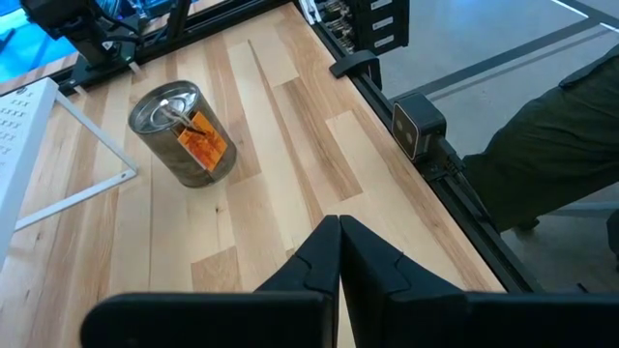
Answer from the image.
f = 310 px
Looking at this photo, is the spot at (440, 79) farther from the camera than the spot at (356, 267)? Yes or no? Yes
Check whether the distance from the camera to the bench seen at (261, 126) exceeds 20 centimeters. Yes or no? Yes
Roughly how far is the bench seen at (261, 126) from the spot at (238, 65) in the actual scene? 16.9 centimeters
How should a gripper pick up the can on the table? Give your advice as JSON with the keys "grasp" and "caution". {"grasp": "close the fingers around the sides of the can and lift straight up", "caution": "keep it upright and don't squeeze too hard"}
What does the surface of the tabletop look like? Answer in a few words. Light and darker wood strips
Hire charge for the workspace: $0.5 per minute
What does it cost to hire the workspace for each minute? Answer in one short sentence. It costs $0.5 per minute.
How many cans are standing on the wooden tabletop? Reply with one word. One
